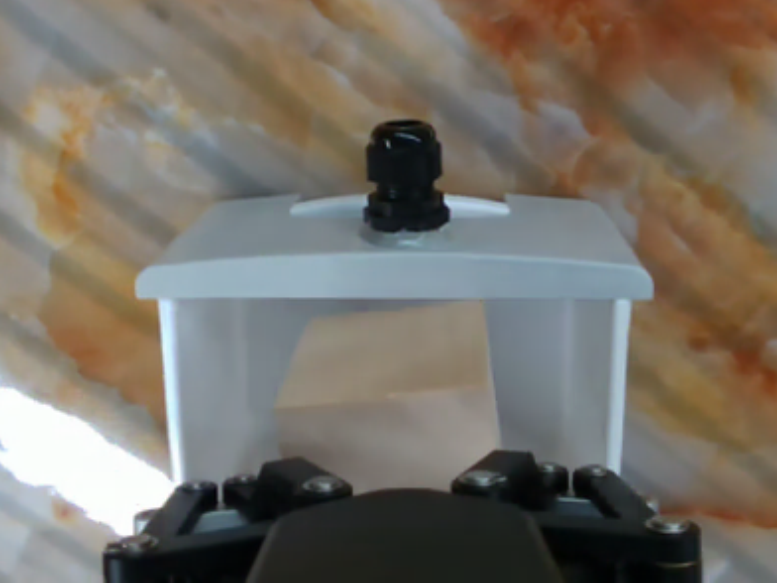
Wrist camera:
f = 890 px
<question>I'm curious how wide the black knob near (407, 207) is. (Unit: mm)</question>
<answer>24 mm</answer>
